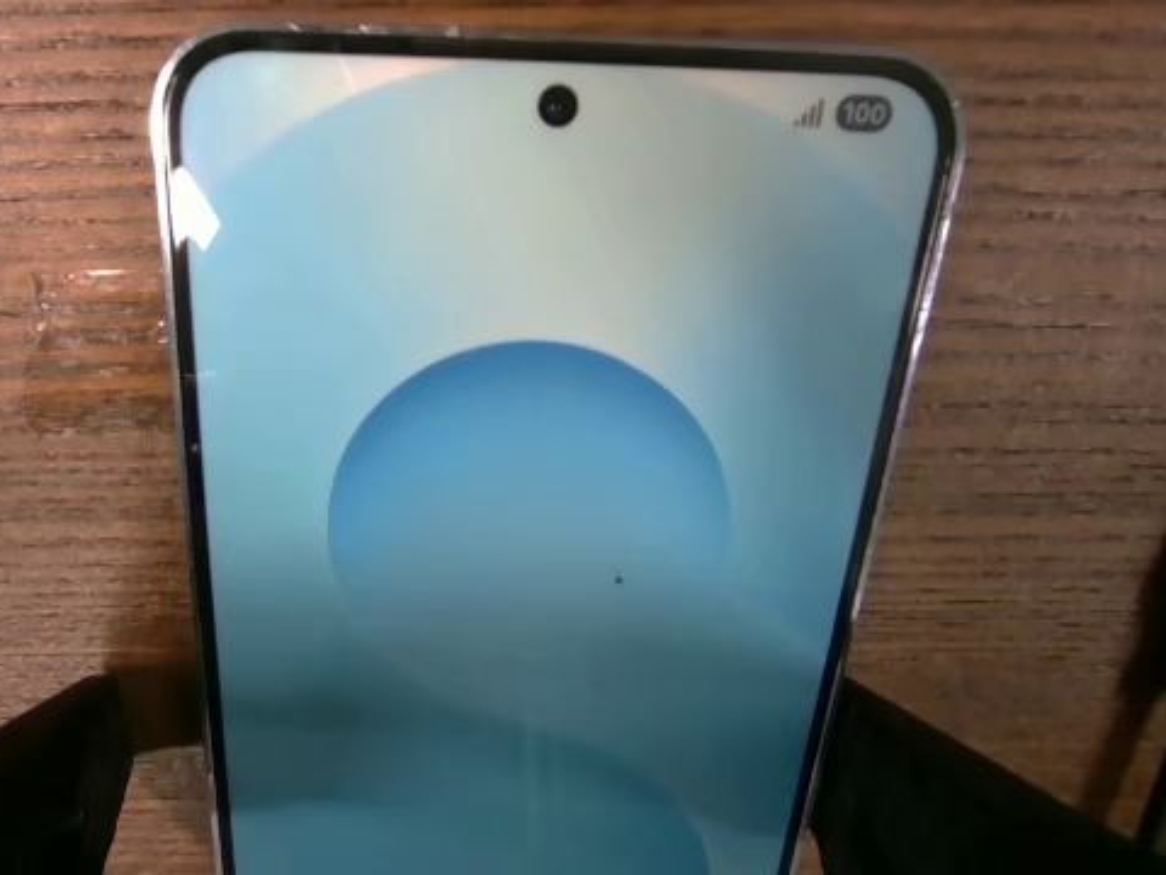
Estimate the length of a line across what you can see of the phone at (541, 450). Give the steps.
Real size ≈ 7.0 cm
Edge pixels: (183, 450), (890, 450)
Size in pixels = 890 - 183 = 707 px
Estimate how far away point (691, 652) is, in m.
0.083
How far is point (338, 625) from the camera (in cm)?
8.2
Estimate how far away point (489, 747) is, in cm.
8.6
